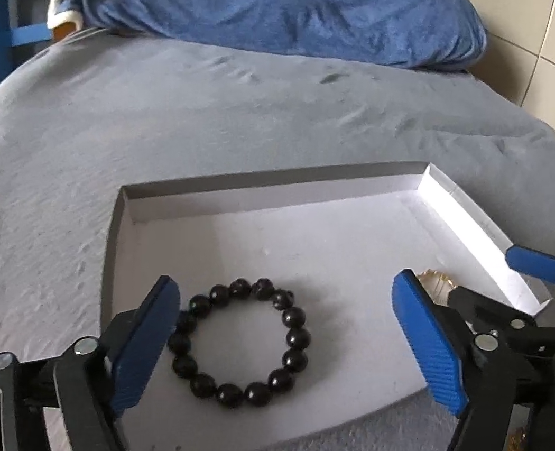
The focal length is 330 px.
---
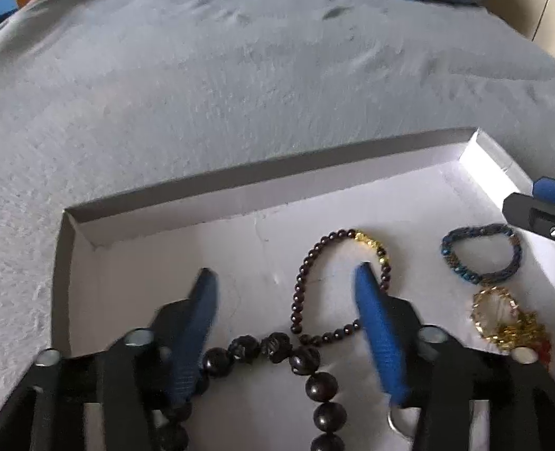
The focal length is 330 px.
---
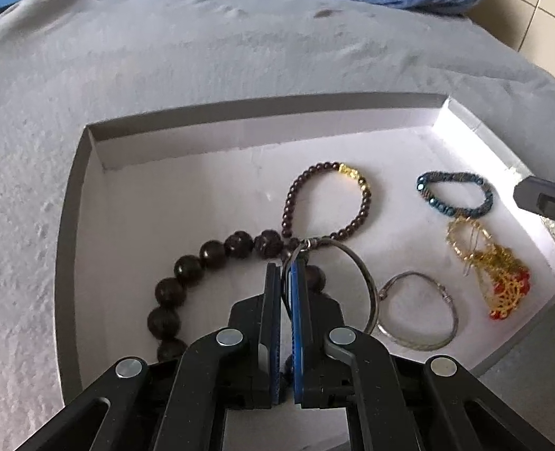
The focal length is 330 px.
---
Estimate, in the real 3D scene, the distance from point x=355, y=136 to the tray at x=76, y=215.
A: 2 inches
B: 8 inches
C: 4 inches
B

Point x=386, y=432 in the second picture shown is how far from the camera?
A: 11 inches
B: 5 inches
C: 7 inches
B

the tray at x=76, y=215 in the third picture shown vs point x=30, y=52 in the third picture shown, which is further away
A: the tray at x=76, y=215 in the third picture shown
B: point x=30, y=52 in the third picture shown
B

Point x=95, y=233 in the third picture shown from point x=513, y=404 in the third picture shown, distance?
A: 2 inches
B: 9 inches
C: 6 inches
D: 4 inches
B

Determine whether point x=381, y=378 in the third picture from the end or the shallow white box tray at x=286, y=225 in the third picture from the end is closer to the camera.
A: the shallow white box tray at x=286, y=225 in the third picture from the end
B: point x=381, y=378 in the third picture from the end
B

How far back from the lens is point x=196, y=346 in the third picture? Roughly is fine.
3 inches

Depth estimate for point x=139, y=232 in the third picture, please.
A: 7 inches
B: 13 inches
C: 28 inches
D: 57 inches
A

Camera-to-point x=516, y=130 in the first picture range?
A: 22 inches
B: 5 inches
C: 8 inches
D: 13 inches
A

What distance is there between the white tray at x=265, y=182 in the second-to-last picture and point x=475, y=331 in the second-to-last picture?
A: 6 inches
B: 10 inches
A

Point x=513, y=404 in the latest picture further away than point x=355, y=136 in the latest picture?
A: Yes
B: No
B

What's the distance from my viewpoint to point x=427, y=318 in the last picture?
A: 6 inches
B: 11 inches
A

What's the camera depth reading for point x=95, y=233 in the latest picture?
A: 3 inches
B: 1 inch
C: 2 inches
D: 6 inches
D

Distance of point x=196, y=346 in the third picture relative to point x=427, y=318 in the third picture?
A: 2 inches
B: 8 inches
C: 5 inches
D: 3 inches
C

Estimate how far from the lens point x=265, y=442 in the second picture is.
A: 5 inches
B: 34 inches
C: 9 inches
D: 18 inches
A

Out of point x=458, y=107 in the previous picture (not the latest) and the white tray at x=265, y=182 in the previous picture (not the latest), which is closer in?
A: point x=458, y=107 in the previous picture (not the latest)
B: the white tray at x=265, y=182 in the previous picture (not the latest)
B

